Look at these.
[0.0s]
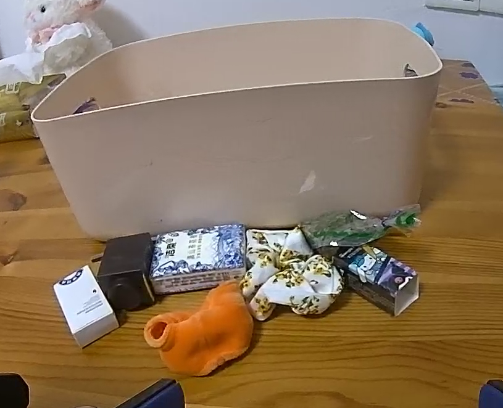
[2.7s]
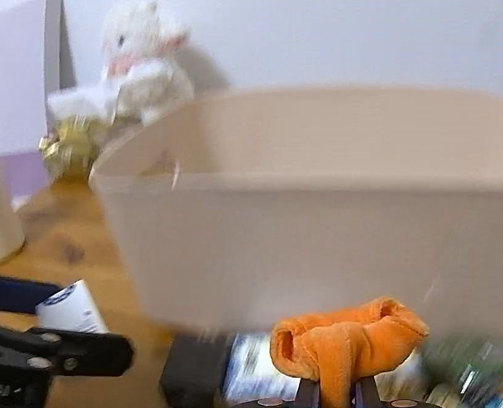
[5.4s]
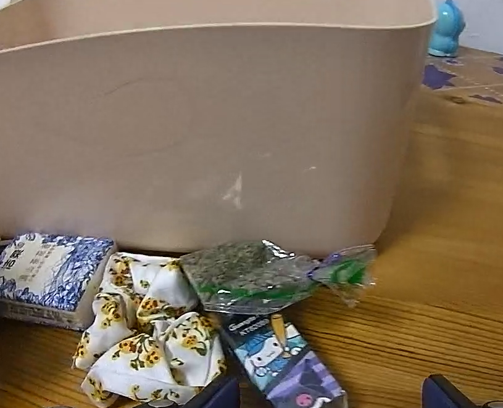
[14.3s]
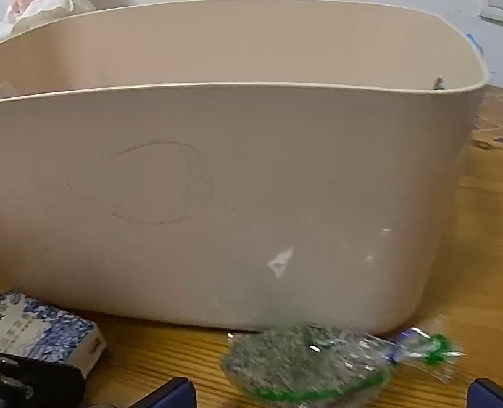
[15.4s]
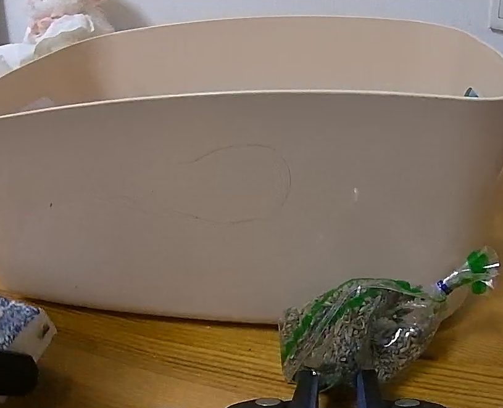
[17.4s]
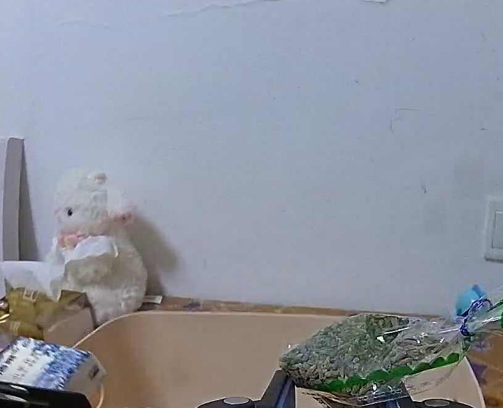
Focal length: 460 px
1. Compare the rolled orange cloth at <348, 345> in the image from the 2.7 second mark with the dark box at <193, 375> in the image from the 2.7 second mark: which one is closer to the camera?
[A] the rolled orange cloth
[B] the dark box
A
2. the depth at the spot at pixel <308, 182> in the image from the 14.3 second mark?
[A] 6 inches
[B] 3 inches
A
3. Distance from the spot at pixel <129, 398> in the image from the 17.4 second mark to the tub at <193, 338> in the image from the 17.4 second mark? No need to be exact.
3 inches
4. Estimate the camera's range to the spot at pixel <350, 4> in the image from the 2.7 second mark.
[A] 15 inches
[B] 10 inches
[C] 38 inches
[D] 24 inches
D
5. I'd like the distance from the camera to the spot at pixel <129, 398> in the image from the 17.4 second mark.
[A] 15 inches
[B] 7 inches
A
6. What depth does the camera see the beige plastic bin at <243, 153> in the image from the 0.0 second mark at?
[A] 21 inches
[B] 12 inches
B
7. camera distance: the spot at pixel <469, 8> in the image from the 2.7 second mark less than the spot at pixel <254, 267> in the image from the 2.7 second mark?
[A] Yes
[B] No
B
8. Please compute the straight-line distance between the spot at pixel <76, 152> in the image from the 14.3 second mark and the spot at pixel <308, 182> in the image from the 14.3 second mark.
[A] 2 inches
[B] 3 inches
B
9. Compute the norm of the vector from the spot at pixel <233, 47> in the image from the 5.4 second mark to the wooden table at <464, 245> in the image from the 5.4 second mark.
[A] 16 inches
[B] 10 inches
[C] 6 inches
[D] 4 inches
C
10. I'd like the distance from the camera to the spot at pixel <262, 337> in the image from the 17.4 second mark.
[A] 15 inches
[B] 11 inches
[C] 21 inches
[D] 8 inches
A
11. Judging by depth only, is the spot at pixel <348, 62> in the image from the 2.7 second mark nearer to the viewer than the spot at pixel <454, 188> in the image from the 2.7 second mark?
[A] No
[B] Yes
A
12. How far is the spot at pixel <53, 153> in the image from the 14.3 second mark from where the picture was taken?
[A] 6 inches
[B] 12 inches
A
